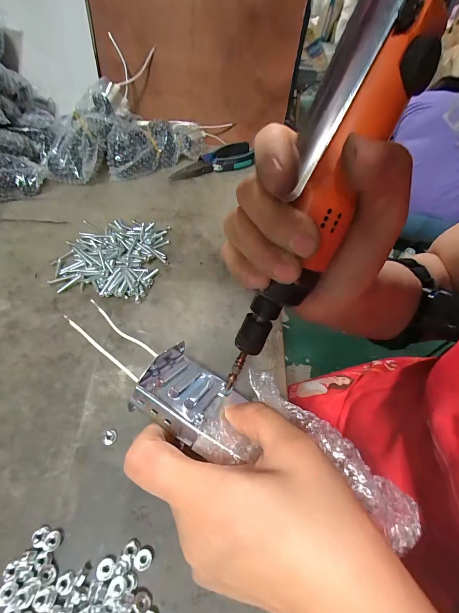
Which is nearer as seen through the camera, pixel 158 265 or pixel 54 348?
pixel 54 348

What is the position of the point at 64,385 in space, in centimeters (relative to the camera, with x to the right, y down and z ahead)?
(-12.6, 6.0, 22.3)

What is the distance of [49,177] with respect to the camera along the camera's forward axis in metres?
0.387

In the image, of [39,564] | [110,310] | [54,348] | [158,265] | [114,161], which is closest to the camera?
[39,564]

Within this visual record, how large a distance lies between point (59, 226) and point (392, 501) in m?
0.398

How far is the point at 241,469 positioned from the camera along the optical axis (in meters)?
0.141

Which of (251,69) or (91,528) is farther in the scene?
(251,69)

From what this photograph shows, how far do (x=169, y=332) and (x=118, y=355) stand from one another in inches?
1.77

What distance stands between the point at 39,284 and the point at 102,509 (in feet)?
0.685

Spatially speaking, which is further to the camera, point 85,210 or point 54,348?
point 85,210

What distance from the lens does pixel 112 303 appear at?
0.893ft

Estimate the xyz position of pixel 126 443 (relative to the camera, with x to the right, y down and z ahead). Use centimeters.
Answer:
(-7.0, 9.2, 19.7)

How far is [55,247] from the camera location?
31.5 cm

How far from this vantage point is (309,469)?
0.135m

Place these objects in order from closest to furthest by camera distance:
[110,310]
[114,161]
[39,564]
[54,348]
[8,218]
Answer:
1. [39,564]
2. [54,348]
3. [110,310]
4. [8,218]
5. [114,161]

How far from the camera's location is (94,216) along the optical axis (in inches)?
13.76

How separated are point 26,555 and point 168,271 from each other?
0.756 ft

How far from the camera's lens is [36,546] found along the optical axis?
6.26 inches

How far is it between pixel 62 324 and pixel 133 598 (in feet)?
0.636

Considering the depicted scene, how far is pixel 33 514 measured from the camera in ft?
0.560

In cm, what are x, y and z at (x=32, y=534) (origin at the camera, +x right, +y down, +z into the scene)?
(-11.1, 12.8, 16.4)

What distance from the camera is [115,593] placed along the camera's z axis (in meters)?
0.147
